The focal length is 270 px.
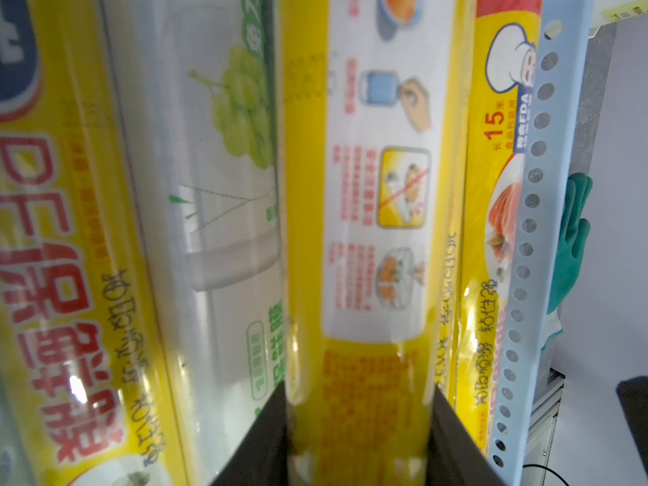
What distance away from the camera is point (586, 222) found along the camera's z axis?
1.137ft

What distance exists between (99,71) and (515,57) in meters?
0.142

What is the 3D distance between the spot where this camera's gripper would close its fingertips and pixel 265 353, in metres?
0.037

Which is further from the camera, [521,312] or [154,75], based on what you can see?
[521,312]

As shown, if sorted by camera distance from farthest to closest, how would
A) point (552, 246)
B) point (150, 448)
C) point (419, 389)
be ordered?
1. point (552, 246)
2. point (150, 448)
3. point (419, 389)

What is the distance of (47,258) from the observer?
0.078 m

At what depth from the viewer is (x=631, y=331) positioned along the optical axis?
1.312 feet

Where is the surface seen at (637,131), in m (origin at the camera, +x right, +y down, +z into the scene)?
(0.469, -0.156, 0.363)

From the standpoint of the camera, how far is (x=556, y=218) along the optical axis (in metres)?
0.140

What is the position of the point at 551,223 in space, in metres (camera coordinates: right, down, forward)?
(0.128, -0.010, 0.141)

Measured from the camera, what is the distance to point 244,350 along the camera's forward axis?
0.354 ft

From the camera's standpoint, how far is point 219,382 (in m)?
0.107

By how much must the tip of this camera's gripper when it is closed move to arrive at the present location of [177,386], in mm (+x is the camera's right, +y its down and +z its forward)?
(-61, -1, 9)

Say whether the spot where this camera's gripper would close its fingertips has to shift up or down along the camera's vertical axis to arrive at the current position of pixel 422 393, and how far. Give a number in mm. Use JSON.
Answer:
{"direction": "up", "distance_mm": 18}

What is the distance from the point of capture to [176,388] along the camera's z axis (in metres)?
0.105

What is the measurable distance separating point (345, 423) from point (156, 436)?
0.274 ft

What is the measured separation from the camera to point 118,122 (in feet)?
0.274

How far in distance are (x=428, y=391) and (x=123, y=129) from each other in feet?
0.348

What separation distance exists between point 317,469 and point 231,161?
0.086m

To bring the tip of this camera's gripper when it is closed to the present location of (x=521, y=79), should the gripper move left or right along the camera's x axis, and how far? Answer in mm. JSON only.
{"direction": "right", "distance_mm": 72}

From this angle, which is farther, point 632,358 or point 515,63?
point 632,358

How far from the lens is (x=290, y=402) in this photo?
0.065m

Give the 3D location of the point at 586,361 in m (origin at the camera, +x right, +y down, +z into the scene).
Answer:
(0.480, 0.204, 0.457)

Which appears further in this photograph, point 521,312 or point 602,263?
point 602,263

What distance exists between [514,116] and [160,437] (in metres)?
0.180

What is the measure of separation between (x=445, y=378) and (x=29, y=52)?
18.3cm

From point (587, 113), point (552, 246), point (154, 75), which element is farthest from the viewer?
point (587, 113)
